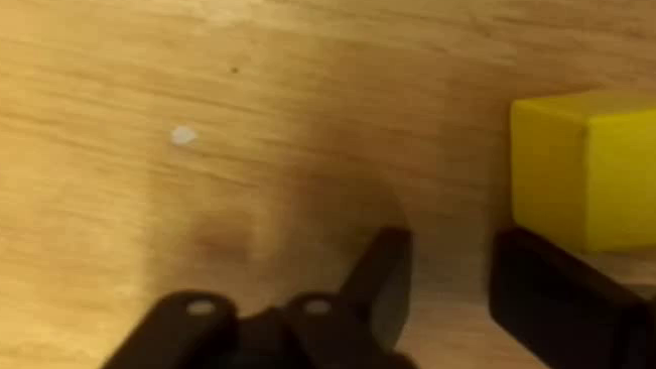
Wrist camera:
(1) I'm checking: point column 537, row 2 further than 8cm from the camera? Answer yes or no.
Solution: Yes
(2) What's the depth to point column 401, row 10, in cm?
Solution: 14.4cm
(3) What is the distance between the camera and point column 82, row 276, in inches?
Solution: 6.6in
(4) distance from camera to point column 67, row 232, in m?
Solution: 0.163m
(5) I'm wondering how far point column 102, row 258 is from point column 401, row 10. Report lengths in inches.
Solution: 3.3in
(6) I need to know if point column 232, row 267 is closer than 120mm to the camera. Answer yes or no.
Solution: No
